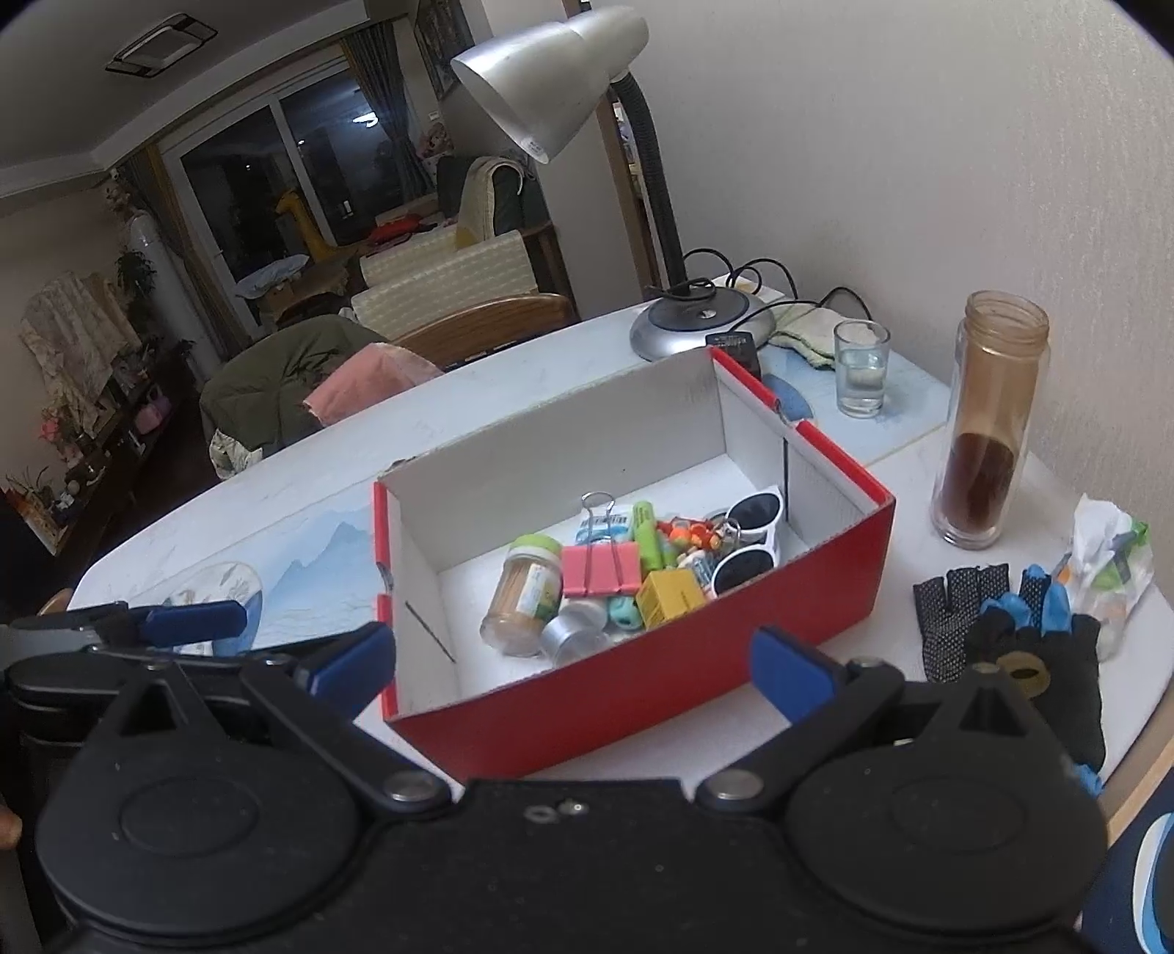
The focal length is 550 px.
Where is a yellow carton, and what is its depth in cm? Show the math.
Location: (672, 596)
Edges: (638, 607), (697, 580)
Span in pixels = √((697 - 638)² + (607 - 580)²) = 65 px
Actual span ≈ 4.1 cm
Depth = focal length · actual span / span in pixels = 550 · 4.1 / 65 = 34.7 cm
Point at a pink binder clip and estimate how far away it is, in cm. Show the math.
Location: (600, 569)
Edges: (568, 546), (633, 542)
Span in pixels = √((633 - 568)² + (546 - 542)²) = 65 px
Actual span ≈ 4.3 cm
Depth = focal length · actual span / span in pixels = 550 · 4.3 / 65 = 36.4 cm
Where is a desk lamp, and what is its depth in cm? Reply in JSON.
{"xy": [698, 323], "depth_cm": 61.5}
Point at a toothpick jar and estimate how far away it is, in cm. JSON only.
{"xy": [523, 602], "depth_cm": 36.2}
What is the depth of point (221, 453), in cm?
122.9
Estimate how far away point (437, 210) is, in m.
3.980
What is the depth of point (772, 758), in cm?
6.1
